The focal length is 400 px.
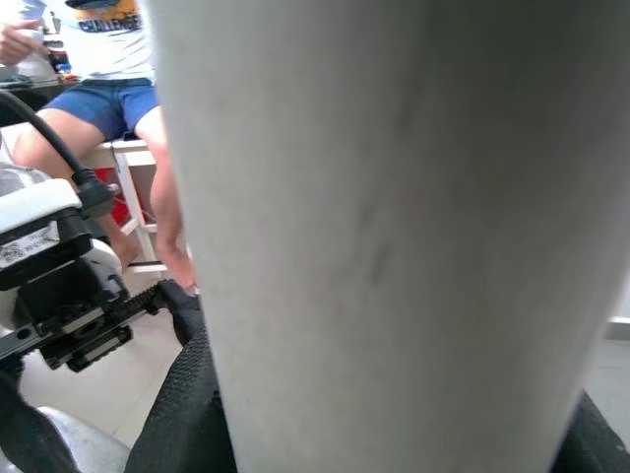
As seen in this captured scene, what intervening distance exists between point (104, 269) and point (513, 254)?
19.7 cm

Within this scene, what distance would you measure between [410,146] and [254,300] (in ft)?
0.093

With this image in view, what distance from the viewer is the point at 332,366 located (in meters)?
0.054

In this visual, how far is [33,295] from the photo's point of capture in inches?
6.84

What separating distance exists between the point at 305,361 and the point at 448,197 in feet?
0.095

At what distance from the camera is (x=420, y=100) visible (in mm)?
40

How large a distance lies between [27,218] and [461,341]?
16.8cm

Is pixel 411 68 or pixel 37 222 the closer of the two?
pixel 411 68

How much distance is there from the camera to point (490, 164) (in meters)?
0.042

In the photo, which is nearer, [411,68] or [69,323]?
[411,68]

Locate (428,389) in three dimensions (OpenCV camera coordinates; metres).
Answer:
(0.015, 0.021, 0.053)

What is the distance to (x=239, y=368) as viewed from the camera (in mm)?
60

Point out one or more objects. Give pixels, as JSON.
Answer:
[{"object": "seated person", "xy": [88, 88]}]

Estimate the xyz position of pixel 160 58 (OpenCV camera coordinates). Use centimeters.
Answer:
(-1.9, -2.1, 4.7)

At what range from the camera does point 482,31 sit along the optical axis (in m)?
0.037

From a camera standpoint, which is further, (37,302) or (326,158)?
(37,302)

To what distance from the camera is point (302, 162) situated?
4.4 centimetres

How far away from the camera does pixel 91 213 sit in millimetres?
179
